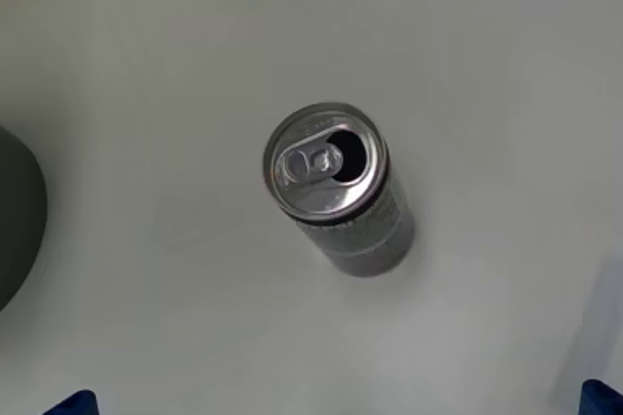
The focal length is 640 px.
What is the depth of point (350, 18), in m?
0.401
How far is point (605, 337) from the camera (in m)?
0.313
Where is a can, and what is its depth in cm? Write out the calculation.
Position in the image: (335, 189)
Edges: (293, 220), (390, 162)
Apparent size = √((390 - 293)² + (220 - 162)²) = 113 px
Actual size ≈ 4.5 cm
Depth = focal length × actual size / apparent size = 640 × 4.5 / 113 = 25.5 cm
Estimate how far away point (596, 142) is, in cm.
34.3
